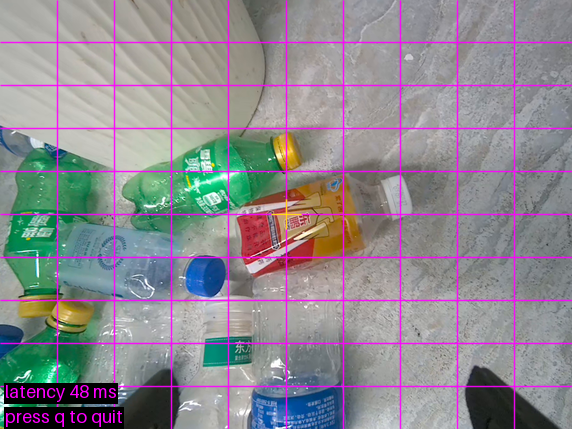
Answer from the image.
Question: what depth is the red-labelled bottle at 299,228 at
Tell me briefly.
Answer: Maybe 8.3 in.

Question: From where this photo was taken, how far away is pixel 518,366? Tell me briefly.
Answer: Maybe 7.4 in.

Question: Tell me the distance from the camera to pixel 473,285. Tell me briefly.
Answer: 8.2 in, roughly.

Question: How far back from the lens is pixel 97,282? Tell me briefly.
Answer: 10.6 in.

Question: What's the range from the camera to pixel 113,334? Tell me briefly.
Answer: Depth: 9.6 in.

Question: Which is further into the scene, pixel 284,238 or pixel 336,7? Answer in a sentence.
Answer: The farther one is pixel 336,7.

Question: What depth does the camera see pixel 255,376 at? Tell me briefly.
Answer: Around 7.9 in.

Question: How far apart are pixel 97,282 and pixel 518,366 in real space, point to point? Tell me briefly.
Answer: Estimated: 13.1 in.

